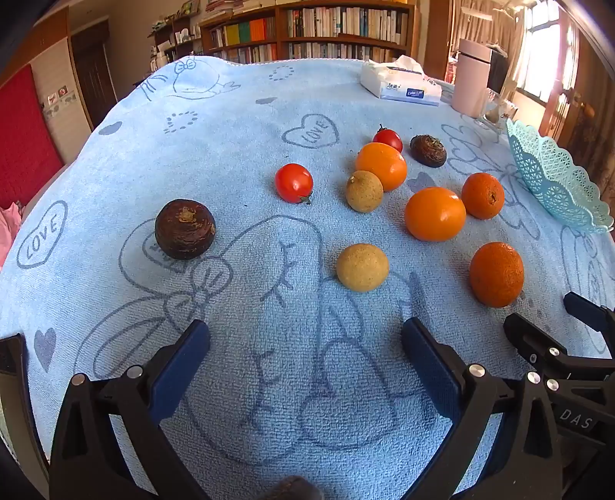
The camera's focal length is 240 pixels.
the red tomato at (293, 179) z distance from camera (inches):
6
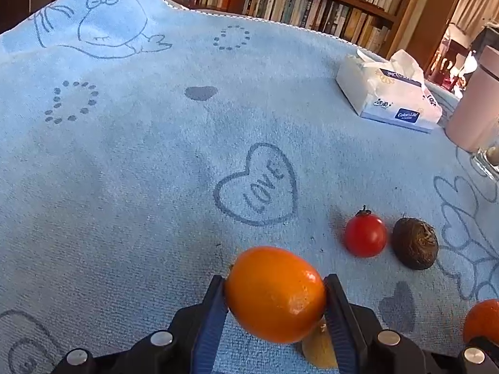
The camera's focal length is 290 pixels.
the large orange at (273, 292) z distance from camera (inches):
4
